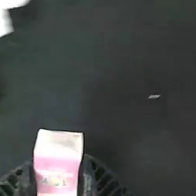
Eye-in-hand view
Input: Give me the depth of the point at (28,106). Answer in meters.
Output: 0.155 m
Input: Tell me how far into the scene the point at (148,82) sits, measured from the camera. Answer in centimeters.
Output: 15.6 cm
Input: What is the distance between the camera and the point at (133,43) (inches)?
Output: 5.9 in
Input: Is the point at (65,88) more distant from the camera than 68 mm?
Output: yes
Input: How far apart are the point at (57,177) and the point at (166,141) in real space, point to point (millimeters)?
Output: 62 mm
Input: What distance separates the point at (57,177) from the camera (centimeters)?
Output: 12.4 cm
